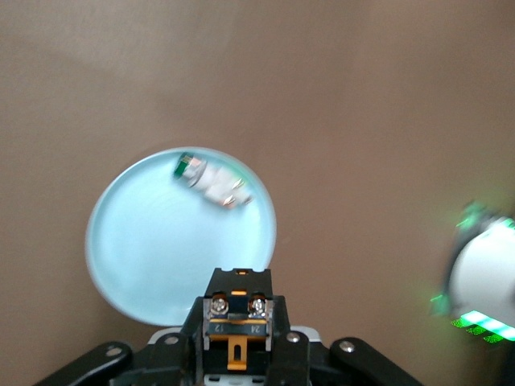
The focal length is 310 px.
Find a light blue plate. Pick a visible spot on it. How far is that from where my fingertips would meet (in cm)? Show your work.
Where the fingertips would meet: pixel (240, 314), depth ≈ 16.4 cm
Light blue plate: pixel (158, 239), depth ≈ 31.8 cm
Ahead = object depth - fingertip depth = 31.8 - 16.4 = 15.4 cm
Right of the fingertips ≈ -9.4 cm
Down from the fingertips ≈ -1.8 cm
Straight-line distance = √(ahead² + right² + down²) = √(15.4² + (-9.4)² + (-1.8)²) = 18.1 cm
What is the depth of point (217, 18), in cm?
30.9
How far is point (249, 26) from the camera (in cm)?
32.2
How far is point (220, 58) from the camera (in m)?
0.32
